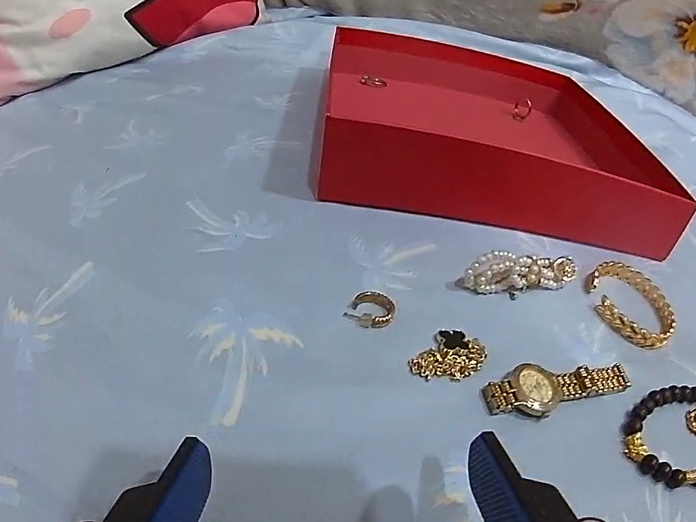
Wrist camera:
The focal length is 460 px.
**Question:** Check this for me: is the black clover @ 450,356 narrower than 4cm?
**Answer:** yep

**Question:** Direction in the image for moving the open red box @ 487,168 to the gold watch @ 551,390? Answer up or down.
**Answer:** down

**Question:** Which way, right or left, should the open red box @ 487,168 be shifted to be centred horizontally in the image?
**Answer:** left

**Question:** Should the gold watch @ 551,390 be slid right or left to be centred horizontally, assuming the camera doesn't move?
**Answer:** left

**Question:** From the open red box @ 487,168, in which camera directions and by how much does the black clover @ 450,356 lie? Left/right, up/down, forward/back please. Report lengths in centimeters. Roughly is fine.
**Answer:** left by 3cm, down by 9cm and back by 4cm

